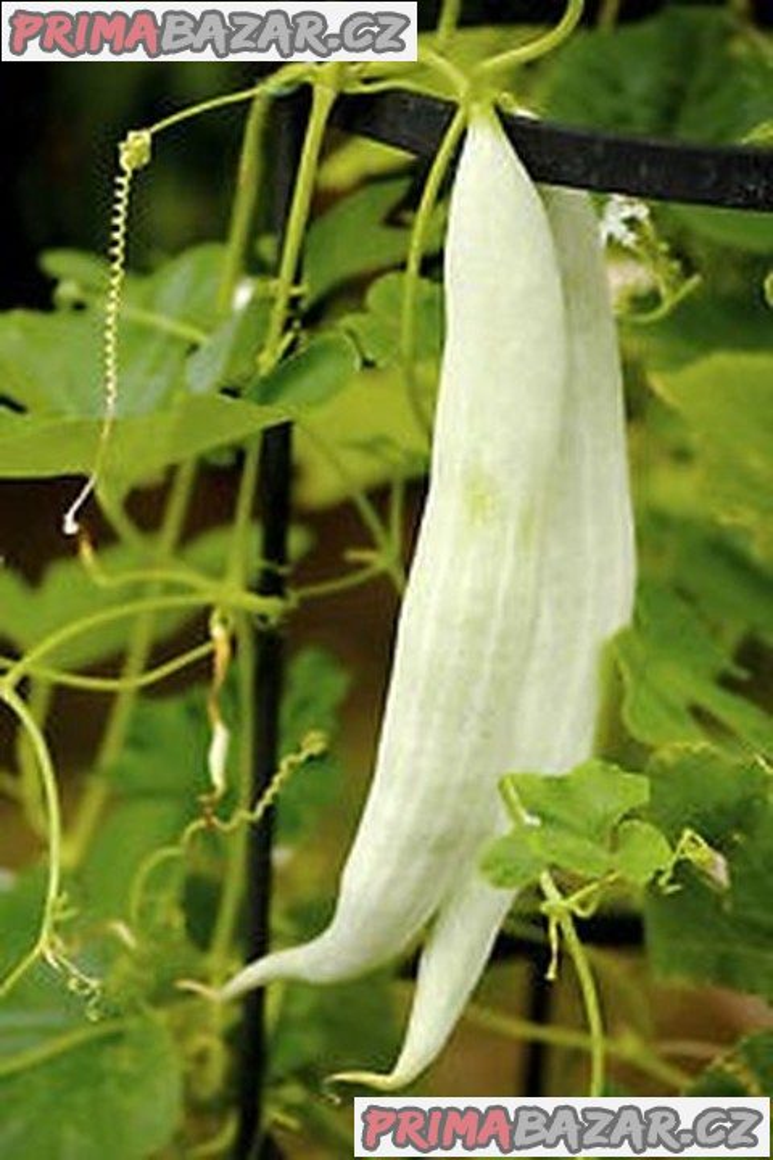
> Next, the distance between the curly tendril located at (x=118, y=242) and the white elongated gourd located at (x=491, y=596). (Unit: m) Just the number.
0.20
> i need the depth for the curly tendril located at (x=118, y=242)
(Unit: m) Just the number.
1.59
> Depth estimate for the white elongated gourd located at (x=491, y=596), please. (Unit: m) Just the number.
1.56
